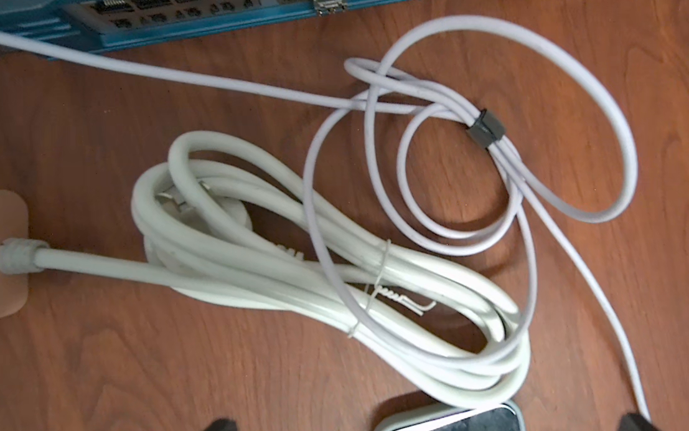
Camera-to-point x=98, y=235 range? Tell me briefly.
Answer:
Looks like 21.1 cm.
Distance of point x=167, y=225 from camera < 7 cm? True or false?
Answer:
false
Depth-wise, point x=236, y=374 or point x=475, y=284: which comes first? Tell me briefly.
Answer:
Point x=475, y=284 is closer.
what depth is point x=494, y=120 at
Tell me briefly.
Answer:
18.6 cm, roughly.
From where this photo was taken, how far away is point x=48, y=263? Tell me briefly.
Answer:
I'd say 19.8 cm.
I'm wondering how far point x=48, y=263 is from point x=236, y=374. Tell me briefly.
Answer:
Just about 8.5 cm.
Give an estimate of the distance between point x=98, y=235 and point x=167, y=225. Tell me briefly.
Answer:
Straight line: 6.5 cm.
Estimate how far from the lens point x=309, y=78 is. Tell me briefly.
Answer:
Around 20.3 cm.
